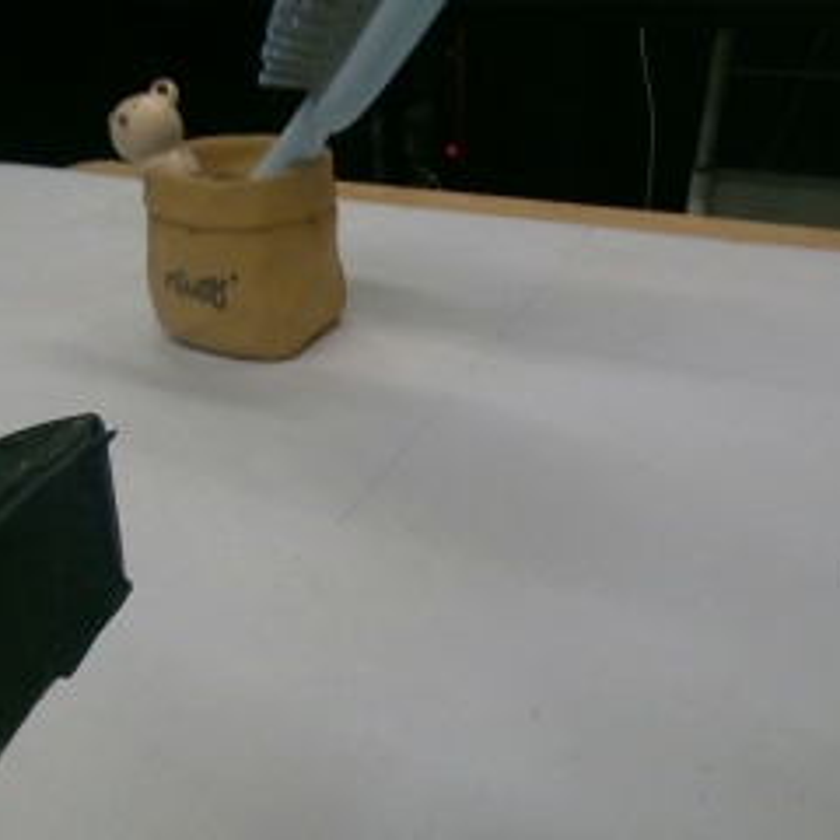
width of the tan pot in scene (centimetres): 7.7
